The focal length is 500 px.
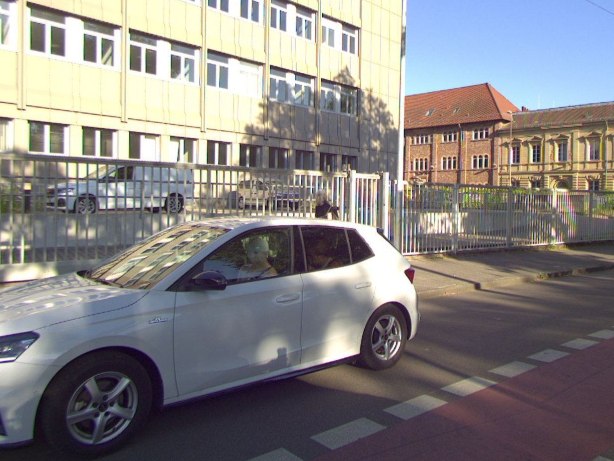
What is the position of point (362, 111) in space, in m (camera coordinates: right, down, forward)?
(4.52, -9.17, 39.09)

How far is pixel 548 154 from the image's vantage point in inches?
2167

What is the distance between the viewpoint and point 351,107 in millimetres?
39130

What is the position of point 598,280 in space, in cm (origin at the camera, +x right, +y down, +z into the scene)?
(612, 101, 1013)

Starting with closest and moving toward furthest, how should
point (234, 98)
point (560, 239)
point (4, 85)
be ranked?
point (560, 239)
point (4, 85)
point (234, 98)

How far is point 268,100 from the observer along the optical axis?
107ft

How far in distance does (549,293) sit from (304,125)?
28174 mm

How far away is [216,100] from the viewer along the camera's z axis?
3029 cm

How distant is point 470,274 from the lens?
10153 mm

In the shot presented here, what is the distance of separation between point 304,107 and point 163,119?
1078 centimetres

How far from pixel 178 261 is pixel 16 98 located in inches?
934

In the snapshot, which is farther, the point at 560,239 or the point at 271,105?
the point at 271,105

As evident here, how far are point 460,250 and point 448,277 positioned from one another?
12.5 feet

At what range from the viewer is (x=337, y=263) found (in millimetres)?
4714

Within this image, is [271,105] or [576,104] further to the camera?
[576,104]

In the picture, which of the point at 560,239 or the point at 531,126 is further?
the point at 531,126

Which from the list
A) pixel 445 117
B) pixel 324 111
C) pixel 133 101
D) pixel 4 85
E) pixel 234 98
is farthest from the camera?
pixel 445 117

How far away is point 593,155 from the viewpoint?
51.9m

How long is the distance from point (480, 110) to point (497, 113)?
2.89 m

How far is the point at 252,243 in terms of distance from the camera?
13.6 feet

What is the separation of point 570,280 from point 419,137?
60.6 meters

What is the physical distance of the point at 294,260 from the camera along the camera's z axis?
166 inches

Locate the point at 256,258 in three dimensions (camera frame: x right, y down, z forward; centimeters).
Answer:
(-41, 22, 414)
